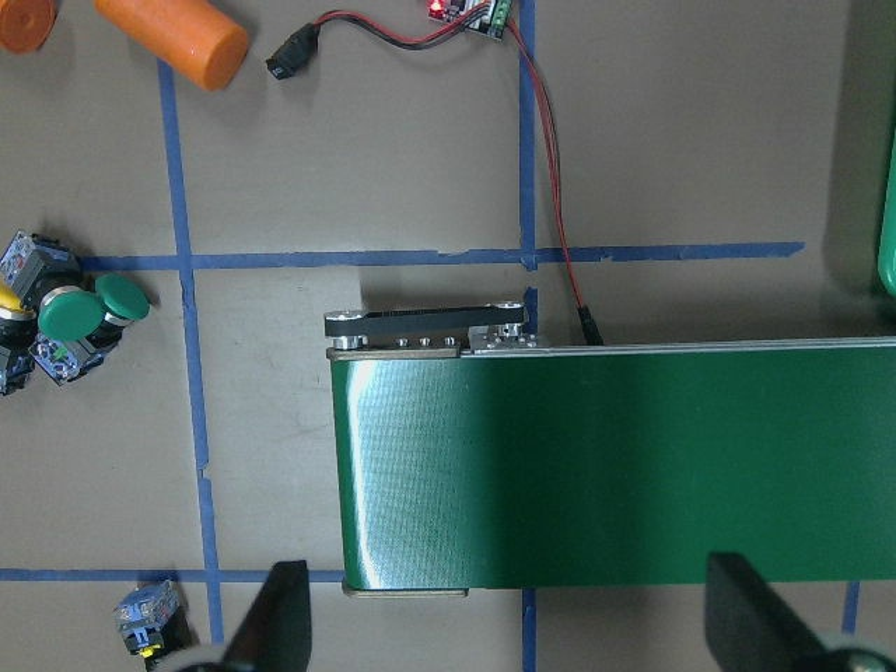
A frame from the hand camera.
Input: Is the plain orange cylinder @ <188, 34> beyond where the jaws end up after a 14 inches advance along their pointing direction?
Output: No.
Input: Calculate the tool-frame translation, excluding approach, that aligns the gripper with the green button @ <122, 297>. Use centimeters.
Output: Shift 23.5 centimeters left and 5.5 centimeters up.
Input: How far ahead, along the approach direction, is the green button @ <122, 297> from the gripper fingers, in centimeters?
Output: 28.4 centimeters or so.
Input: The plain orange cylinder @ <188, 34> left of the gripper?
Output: Yes.
